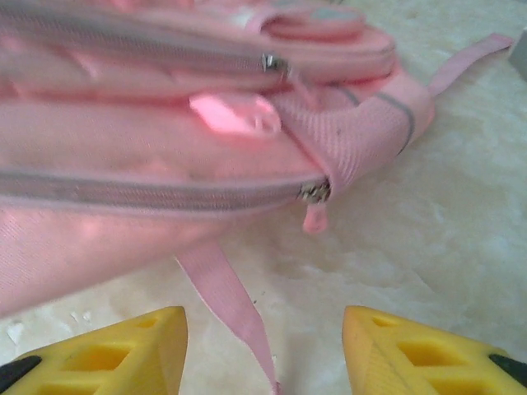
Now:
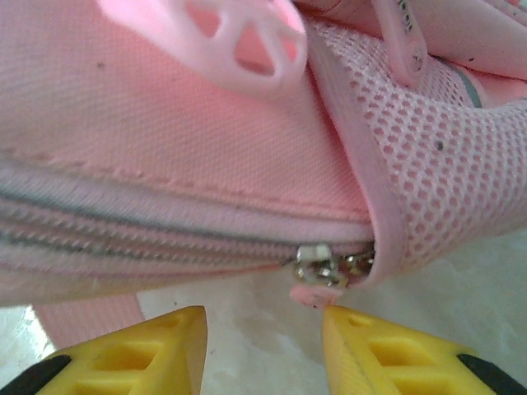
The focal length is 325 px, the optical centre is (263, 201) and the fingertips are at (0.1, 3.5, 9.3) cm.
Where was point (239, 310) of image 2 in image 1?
[270, 261]
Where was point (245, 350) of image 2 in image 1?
[285, 283]
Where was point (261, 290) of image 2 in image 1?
[279, 244]
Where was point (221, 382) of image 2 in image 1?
[277, 308]
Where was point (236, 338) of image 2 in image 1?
[276, 278]
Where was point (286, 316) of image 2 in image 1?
[302, 253]
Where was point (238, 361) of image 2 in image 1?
[283, 291]
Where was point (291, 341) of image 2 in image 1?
[312, 266]
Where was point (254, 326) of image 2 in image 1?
[284, 267]
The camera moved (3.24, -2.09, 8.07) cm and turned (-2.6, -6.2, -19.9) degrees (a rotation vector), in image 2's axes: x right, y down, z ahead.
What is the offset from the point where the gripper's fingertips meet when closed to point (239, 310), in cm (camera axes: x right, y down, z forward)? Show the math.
Same point in image 1: (270, 261)
Lens distortion: small
Without the rotation = (270, 261) rotated by (2.6, 6.2, 19.9) degrees = (286, 251)
Parallax in y = 251 - 310 = -59 px
Pixels from centre = 251 - 201 = 50 px
Depth = (focal length * move down - pixels from centre * move ahead) / parallax = (325 * (-2.09) - 50 * 8.07) / (-59) = (-679.25 - 403.5) / (-59) = -1082.75 / (-59) = 18.4 cm
Right of the camera = (x - centre x) * depth / focal length = (239 - 263) * 18.4 / 325 = -1.4 cm
Down from the camera = (y - centre y) * depth / focal length = (310 - 201) * 18.4 / 325 = 6.2 cm
Offset = (right, down, depth) - fingertips = (-1.4, 6.2, 18.4) - (0.1, 3.5, 9.3) = (-1.5, 2.7, 9.1) cm
If I closed now, would that point be between the fingertips? no
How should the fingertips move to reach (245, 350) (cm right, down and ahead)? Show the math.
Same point in image 1: (285, 283)
Lens distortion: small
Without the rotation = (285, 283) rotated by (2.6, 6.2, 19.9) degrees = (293, 277)
Parallax in y = 277 - 350 = -73 px
Pixels from centre = 277 - 201 = 76 px
Depth = (focal length * move down - pixels from centre * move ahead) / parallax = (325 * (-2.09) - 76 * 8.07) / (-73) = (-679.25 - 613.32) / (-73) = -1292.57 / (-73) = 17.7 cm
Right of the camera = (x - centre x) * depth / focal length = (245 - 263) * 17.7 / 325 = -1.0 cm
Down from the camera = (y - centre y) * depth / focal length = (350 - 201) * 17.7 / 325 = 8.1 cm
Offset = (right, down, depth) - fingertips = (-1.0, 8.1, 17.7) - (0.1, 3.5, 9.3) = (-1.1, 4.6, 8.4) cm
If I closed now, would that point be between the fingertips? no
